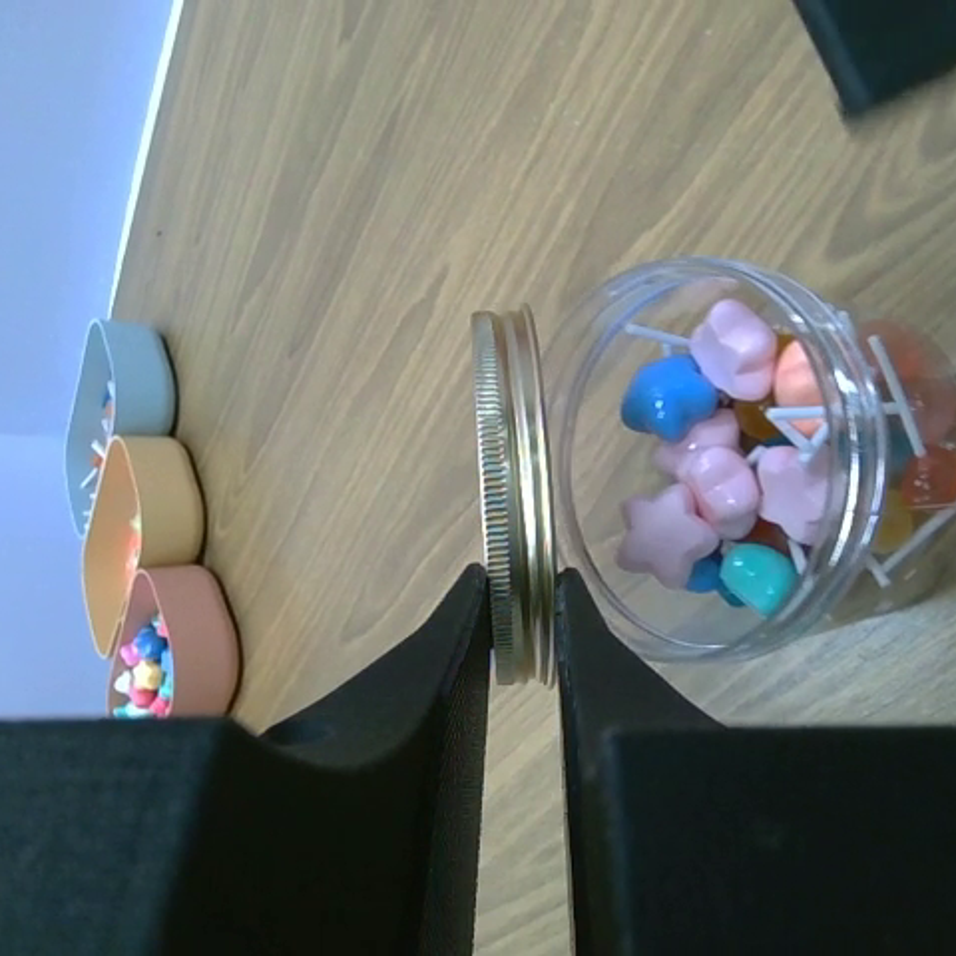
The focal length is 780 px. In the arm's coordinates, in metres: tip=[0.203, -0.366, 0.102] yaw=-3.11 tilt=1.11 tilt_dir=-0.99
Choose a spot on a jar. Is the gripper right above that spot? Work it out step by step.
Jar: pixel (885, 518)
Spot straight below the gripper: (703, 562)
Error right in the picture ~ 0.038 m
Error up in the picture ~ 0.011 m
Picture right, in the arm's axes = (cos(yaw), sin(yaw)) = (cos(-3.11), sin(-3.11)) = (-1.000, -0.032)
Picture up, in the arm's axes = (-sin(yaw), cos(yaw)) = (0.032, -1.000)
Move = error right * picture right + error up * picture up = 0.038 * (-1.000, -0.032) + 0.011 * (0.032, -1.000) = (-0.038, -0.012) m
Goal = tip + move = (0.203, -0.366) + (-0.038, -0.012) = (0.165, -0.378) m
Length of the move = sqrt((-0.038)**2 + (-0.012)**2) = 0.040 m
Lined up (within 0.02 m)? 0.040 >= 0.02, so no
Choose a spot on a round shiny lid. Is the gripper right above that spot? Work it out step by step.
Round shiny lid: pixel (514, 463)
Spot straight below the gripper: (703, 562)
Error right in the picture ~ 0.010 m, ignoring height (the point only appears left of the landing spot because of the viewpoint)
Error up in the picture ~ 0.023 m
Picture right, in the arm's axes = (cos(yaw), sin(yaw)) = (cos(-3.11), sin(-3.11)) = (-1.000, -0.032)
Picture up, in the arm's axes = (-sin(yaw), cos(yaw)) = (0.032, -1.000)
Move = error right * picture right + error up * picture up = 0.010 * (-1.000, -0.032) + 0.023 * (0.032, -1.000) = (-0.009, -0.023) m
Goal = tip + move = (0.203, -0.366) + (-0.009, -0.023) = (0.194, -0.389) m
Length of the move = sqrt((-0.009)**2 + (-0.023)**2) = 0.025 m
Lined up (within 0.02 m)? 0.025 >= 0.02, so no
